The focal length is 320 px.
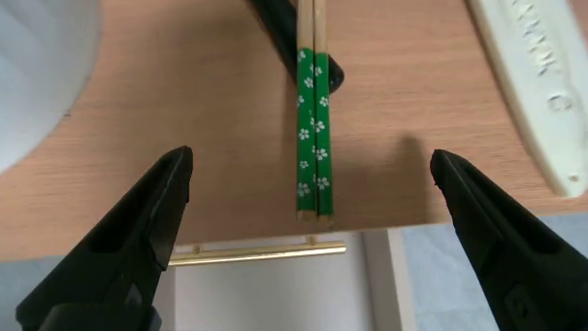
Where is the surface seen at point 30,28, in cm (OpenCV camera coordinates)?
(-10.9, -5.7, 12.9)

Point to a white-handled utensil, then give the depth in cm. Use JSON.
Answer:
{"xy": [539, 79], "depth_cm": 15.3}

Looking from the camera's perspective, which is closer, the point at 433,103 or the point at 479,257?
the point at 479,257

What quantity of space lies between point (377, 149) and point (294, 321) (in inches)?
17.54

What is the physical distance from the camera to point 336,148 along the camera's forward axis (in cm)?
14.8

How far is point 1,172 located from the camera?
141 mm

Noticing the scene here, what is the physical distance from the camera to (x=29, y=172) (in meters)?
0.142

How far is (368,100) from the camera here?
15.5 centimetres

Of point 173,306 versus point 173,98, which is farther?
point 173,306

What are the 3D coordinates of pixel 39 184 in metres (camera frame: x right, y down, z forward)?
(-0.116, 0.009, 0.141)

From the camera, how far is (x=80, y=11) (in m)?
0.154

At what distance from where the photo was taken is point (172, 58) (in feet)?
0.519

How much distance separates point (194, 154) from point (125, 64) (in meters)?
0.060

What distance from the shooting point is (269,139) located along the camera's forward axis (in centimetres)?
14.9

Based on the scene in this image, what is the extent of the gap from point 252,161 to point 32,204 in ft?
0.328

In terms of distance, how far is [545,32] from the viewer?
0.528 ft

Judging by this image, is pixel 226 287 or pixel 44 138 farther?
pixel 226 287

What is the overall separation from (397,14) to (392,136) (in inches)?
2.74

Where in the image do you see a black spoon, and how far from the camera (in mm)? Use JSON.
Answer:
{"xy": [272, 19], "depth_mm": 159}
